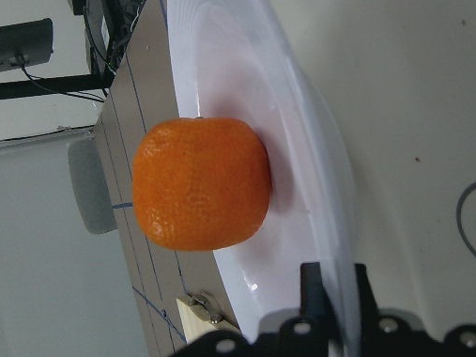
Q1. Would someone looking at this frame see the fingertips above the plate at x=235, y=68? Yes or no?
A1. No

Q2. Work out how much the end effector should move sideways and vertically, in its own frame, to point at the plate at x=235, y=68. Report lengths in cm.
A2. Left by 4.6 centimeters, up by 8.6 centimeters

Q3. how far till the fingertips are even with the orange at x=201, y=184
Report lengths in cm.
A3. 1.9 centimeters

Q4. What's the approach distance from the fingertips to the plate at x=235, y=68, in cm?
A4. 6.9 centimeters

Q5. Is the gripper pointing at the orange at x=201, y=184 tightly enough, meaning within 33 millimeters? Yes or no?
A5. No

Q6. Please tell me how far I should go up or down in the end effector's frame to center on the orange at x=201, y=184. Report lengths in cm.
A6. Up by 3.7 centimeters

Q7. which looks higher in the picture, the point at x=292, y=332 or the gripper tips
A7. The gripper tips

